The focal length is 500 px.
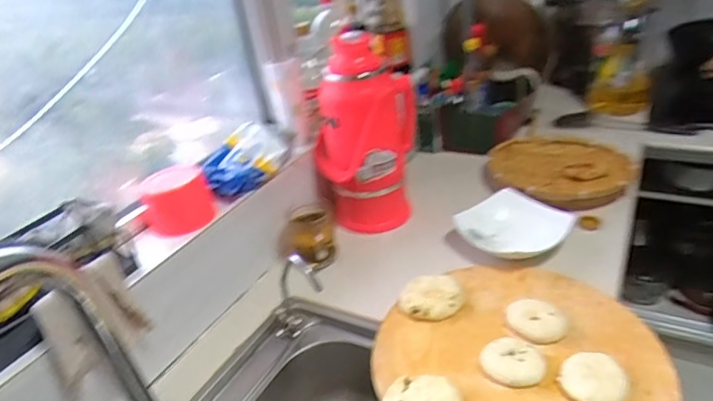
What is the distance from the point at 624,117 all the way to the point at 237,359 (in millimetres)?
1144

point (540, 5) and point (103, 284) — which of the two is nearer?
point (103, 284)

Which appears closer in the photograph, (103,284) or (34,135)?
(103,284)

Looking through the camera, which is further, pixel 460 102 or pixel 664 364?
pixel 460 102

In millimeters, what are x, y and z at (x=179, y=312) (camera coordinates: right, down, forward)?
(-305, 193, 863)

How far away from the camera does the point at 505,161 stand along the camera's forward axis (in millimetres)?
1158

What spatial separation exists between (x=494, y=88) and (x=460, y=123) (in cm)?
16.2

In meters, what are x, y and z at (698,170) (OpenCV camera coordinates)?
(0.865, -0.075, 1.269)

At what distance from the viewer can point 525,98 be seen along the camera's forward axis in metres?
1.351

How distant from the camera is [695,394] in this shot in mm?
1458

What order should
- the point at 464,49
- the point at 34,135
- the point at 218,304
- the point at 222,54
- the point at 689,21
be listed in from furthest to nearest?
the point at 689,21, the point at 464,49, the point at 222,54, the point at 218,304, the point at 34,135

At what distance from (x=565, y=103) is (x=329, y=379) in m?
1.045

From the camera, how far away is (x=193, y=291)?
2.894 ft

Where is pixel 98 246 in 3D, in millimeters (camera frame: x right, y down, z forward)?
(-348, 62, 677)

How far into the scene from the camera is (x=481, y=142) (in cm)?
131.1

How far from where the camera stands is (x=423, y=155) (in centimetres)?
128.3

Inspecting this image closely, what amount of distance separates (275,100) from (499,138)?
61.1 cm

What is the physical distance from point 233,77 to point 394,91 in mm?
335

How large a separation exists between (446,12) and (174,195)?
0.915m

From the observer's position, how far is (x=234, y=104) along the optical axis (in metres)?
1.048

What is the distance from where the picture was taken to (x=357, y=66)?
2.956ft

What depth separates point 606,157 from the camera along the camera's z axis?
1124 millimetres

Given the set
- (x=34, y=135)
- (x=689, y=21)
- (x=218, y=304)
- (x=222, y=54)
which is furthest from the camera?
(x=689, y=21)
